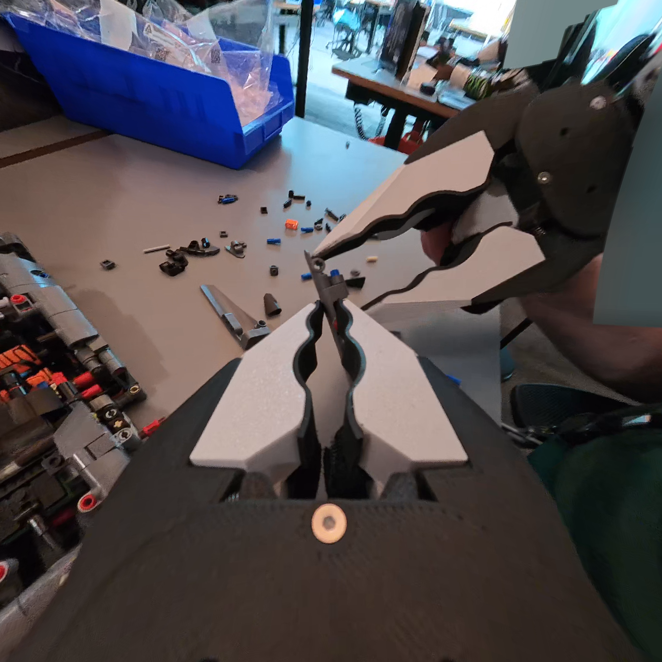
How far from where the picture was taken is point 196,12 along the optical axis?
1.678 metres

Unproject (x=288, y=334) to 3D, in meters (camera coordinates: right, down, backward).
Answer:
(-0.016, 0.001, -0.105)

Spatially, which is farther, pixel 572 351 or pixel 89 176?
pixel 89 176

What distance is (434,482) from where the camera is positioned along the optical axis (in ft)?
0.194

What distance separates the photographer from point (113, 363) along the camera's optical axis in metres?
0.166

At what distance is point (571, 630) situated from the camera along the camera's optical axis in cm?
3.8

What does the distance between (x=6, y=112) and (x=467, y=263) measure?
585 millimetres

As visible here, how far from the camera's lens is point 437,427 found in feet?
0.232

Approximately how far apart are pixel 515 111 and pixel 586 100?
30 millimetres

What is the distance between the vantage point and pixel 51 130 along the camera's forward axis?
0.382 m

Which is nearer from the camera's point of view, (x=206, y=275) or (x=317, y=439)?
(x=317, y=439)

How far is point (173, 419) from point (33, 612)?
10.8 centimetres

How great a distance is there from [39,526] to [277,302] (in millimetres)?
192

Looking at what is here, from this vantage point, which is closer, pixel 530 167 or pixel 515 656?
pixel 515 656

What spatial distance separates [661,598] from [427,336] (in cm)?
19.5

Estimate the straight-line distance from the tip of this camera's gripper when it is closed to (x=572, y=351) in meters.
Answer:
0.276

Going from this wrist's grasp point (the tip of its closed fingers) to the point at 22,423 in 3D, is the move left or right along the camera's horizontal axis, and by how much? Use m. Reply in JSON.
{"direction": "left", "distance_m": 0.147}

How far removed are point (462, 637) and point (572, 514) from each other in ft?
0.628

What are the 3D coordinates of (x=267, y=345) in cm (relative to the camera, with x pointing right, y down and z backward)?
(-2.3, 0.5, -10.0)

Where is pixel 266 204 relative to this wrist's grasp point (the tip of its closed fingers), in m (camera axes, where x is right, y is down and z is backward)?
(-0.086, -0.152, -0.215)

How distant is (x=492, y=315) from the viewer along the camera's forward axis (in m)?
0.310

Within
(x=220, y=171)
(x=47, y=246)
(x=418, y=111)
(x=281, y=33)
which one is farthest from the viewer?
(x=281, y=33)

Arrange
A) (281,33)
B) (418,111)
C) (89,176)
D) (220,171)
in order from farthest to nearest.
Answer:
1. (281,33)
2. (418,111)
3. (220,171)
4. (89,176)

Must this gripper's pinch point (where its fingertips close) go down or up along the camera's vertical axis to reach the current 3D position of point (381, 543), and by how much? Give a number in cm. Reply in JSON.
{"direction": "down", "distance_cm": 5.1}

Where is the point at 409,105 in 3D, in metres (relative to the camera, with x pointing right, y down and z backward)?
(0.381, -1.090, -1.344)

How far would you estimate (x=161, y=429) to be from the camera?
70mm

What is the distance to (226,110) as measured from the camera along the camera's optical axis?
341 mm
